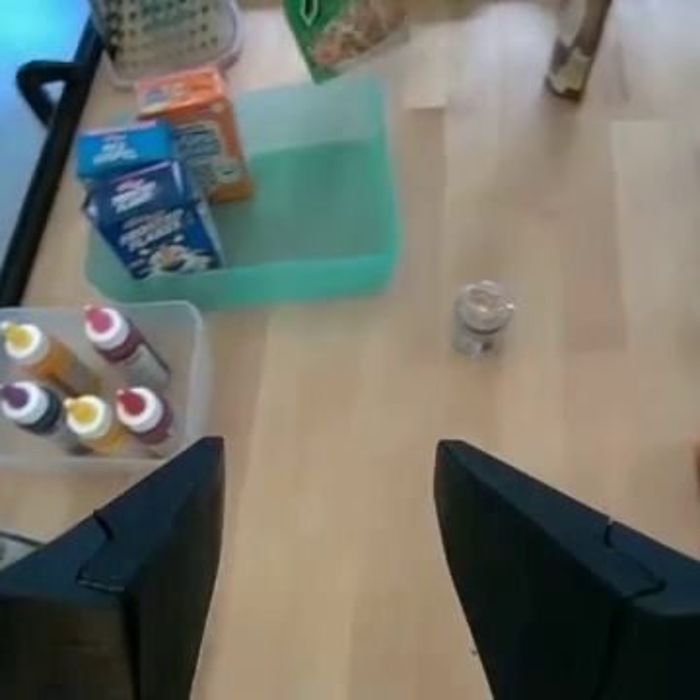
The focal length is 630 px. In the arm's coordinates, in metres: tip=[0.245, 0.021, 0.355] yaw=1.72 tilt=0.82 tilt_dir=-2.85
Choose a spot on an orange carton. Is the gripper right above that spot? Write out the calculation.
Orange carton: pixel (183, 98)
Where the gripper would land: (368, 617)
Gap right in the picture ≈ -0.114 m
Gap up in the picture ≈ 0.366 m
Picture right, in the arm's axes = (cos(yaw), sin(yaw)) = (cos(1.72), sin(1.72)) = (-0.149, 0.989)
Picture up, in the arm's axes = (-sin(yaw), cos(yaw)) = (-0.989, -0.149)
Move = gap right × picture right + gap up × picture up = -0.114 × (-0.149, 0.989) + 0.366 × (-0.989, -0.149) = (-0.345, -0.167) m
New position = tip + move = (0.245, 0.021) + (-0.345, -0.167) = (-0.100, -0.146) m
Length of the move = √((-0.345)² + (-0.167)²) = 0.383 m
Lined up (within 0.02 m)? 0.383 ≥ 0.02, so no
